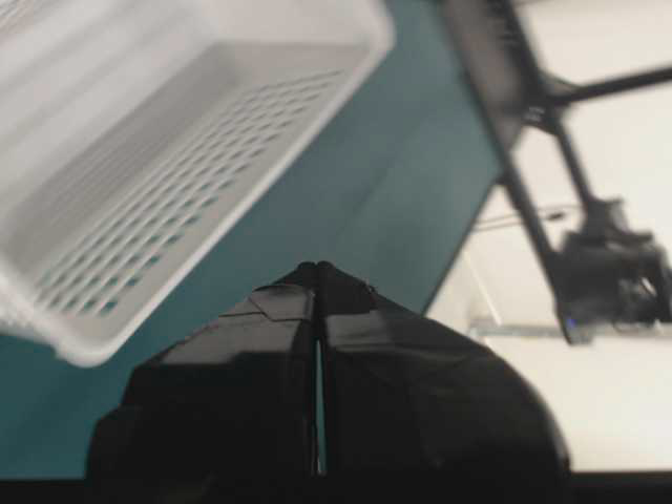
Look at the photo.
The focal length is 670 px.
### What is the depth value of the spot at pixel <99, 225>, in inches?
~15.0 inches.

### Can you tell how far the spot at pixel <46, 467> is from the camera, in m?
~0.372 meters.

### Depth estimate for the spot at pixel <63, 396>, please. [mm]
~381 millimeters.

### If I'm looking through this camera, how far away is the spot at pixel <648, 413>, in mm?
~1602 millimeters.

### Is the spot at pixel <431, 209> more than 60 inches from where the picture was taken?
No.

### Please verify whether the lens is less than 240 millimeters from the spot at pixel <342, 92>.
No.

